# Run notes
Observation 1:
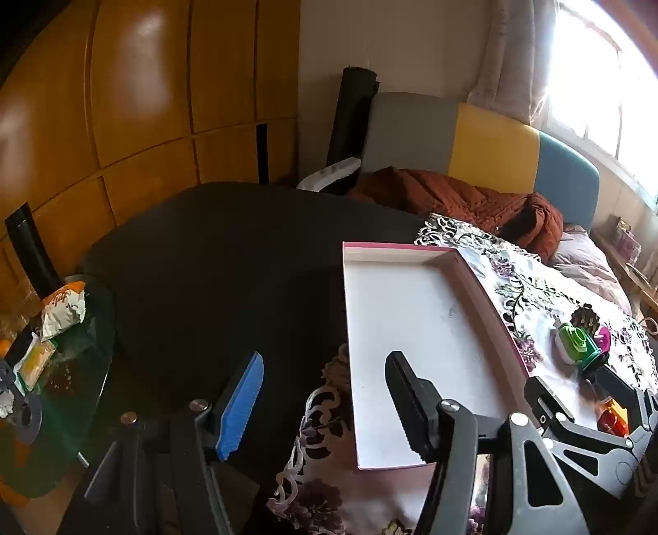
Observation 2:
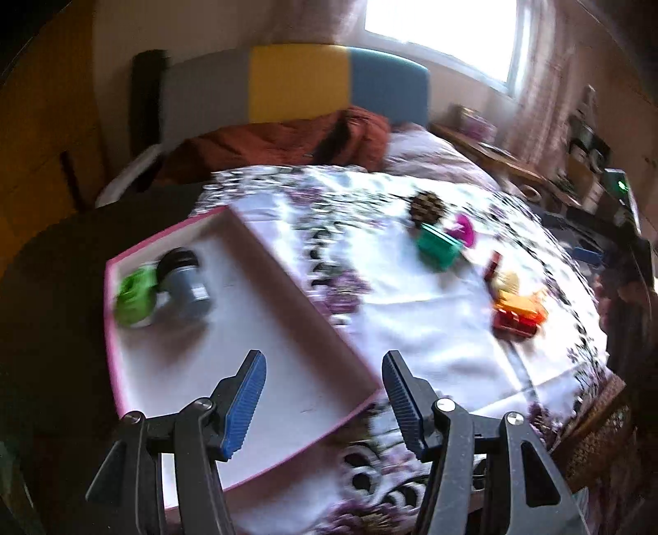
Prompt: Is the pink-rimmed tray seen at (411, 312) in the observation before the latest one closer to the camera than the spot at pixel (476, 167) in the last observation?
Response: yes

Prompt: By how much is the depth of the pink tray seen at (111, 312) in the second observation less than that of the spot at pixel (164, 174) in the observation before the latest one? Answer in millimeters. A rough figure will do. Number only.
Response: 489

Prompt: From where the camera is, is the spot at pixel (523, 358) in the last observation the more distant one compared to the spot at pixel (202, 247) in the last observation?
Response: no

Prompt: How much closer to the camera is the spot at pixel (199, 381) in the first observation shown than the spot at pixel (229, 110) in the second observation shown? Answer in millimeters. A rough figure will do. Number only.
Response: 505

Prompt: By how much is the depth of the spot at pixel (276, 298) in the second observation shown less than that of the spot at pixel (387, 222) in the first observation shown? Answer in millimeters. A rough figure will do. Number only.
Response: 245

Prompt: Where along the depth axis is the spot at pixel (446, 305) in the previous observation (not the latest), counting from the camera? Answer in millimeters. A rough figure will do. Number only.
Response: 307

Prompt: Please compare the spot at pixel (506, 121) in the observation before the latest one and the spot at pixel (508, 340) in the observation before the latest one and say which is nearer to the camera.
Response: spot at pixel (508, 340) in the observation before the latest one

